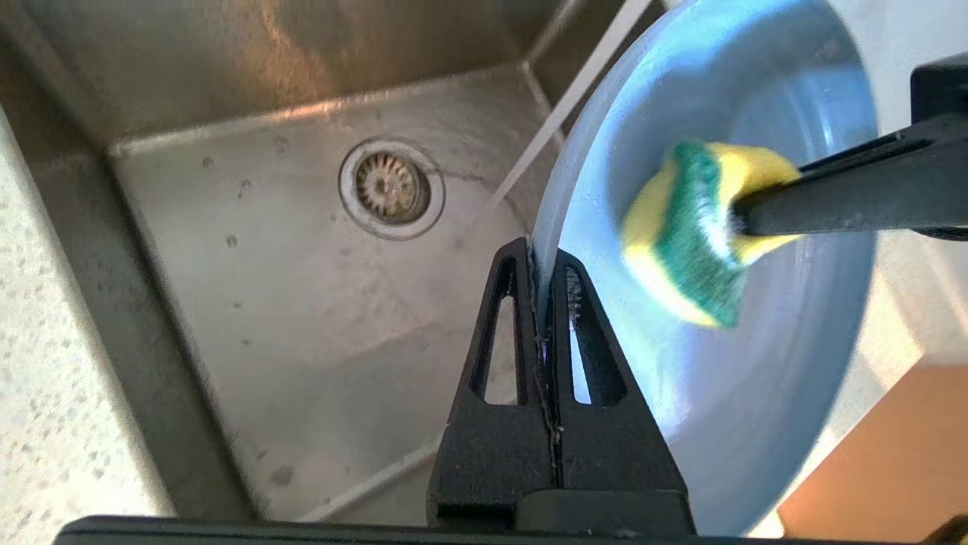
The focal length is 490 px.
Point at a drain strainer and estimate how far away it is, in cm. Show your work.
Pixel: (391, 184)
Edges: (340, 189), (443, 189)
Span in the image = 443 - 340 = 103 px
Physical span ≈ 11.3 cm
Distance from the camera = focal length · physical span / span in the image = 490 · 11.3 / 103 = 53.8 cm
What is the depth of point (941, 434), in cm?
47.6
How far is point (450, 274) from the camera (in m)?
0.538
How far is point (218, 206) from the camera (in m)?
0.461
